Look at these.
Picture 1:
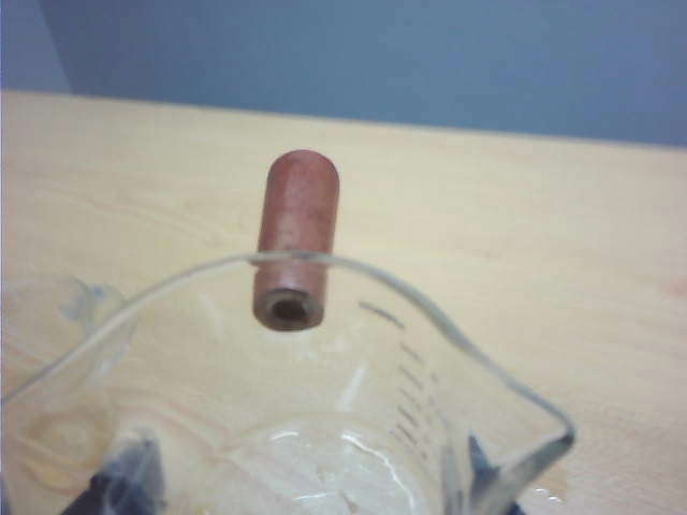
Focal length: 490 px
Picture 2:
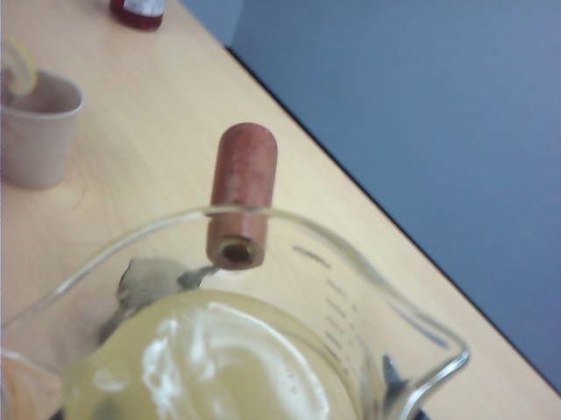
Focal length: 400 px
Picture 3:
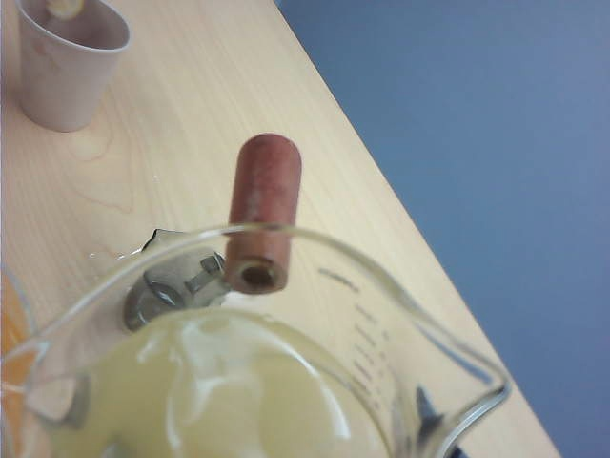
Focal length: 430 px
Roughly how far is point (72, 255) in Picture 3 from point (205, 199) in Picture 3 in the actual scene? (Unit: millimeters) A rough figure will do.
about 131 mm
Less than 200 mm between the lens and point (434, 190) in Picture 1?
no
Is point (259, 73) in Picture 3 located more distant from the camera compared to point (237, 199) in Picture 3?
yes
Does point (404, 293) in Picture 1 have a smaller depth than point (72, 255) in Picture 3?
yes
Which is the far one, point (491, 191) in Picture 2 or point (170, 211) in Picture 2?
point (491, 191) in Picture 2
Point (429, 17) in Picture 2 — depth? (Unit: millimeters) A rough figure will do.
about 1366 mm
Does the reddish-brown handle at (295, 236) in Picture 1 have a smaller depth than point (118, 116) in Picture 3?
yes
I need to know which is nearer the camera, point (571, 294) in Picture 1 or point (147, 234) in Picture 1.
point (571, 294) in Picture 1
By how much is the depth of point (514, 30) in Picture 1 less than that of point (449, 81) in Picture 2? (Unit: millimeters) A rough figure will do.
981 mm
